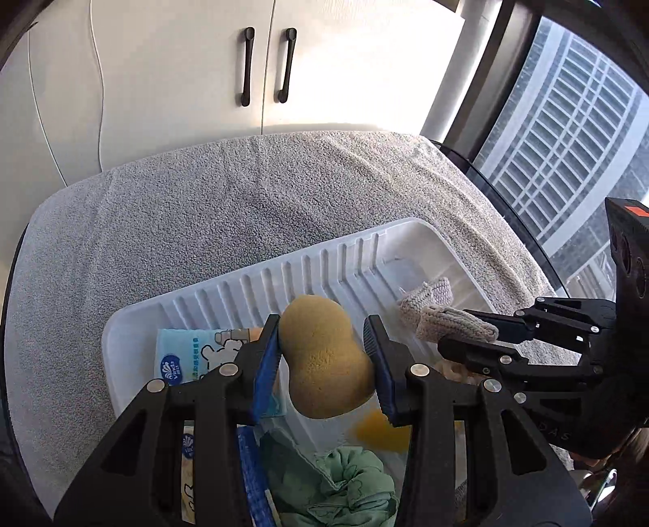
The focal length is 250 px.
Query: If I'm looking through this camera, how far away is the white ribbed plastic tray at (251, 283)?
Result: Depth: 6.2in.
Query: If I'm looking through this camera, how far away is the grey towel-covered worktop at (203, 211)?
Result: Depth: 8.4in.
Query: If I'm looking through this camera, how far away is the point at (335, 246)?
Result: Depth: 7.0in.
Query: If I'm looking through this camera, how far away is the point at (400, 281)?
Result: Depth: 8.0in.
